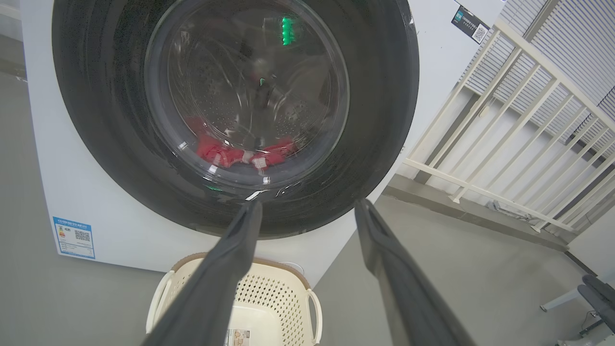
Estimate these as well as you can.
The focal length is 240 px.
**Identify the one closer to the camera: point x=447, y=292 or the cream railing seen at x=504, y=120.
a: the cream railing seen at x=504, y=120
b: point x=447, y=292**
b

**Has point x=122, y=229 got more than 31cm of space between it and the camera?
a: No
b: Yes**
b

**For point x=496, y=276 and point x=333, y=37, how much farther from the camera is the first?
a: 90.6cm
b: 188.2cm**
a

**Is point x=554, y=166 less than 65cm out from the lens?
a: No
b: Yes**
a

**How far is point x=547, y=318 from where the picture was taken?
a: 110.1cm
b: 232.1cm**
a

